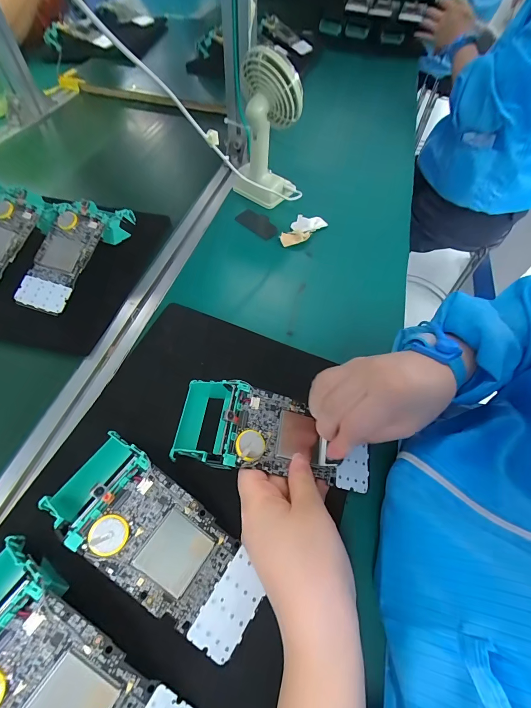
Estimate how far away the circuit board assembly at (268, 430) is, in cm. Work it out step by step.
Endpoints: (180, 416), (367, 449)
Actual span: about 16.7 cm
Apparent span = sqrt((367 - 180)^2 + (449 - 416)^2) = 190 px
Focal length: about 320 px
Distance = focal length * actual span / apparent span = 320 * 16.7 / 190 = 28.1 cm
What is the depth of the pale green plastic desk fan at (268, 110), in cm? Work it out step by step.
Endpoints: (270, 47), (266, 209)
Actual span: about 23.4 cm
Apparent span = sqrt((270 - 266)^2 + (209 - 47)^2) = 162 px
Distance = focal length * actual span / apparent span = 320 * 23.4 / 162 = 46.2 cm
